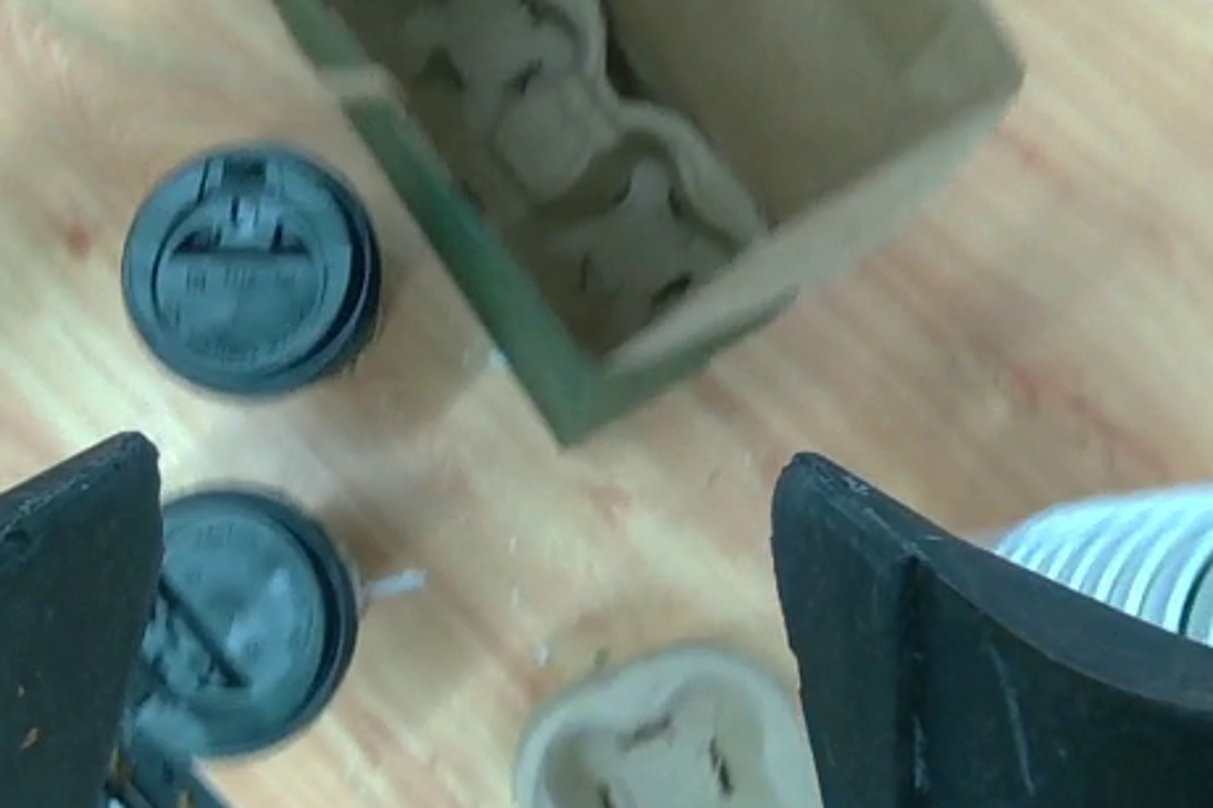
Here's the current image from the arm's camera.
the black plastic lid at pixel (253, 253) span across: 87 millimetres
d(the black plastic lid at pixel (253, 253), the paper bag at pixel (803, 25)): 194 millimetres
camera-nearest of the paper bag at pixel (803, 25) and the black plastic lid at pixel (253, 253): the paper bag
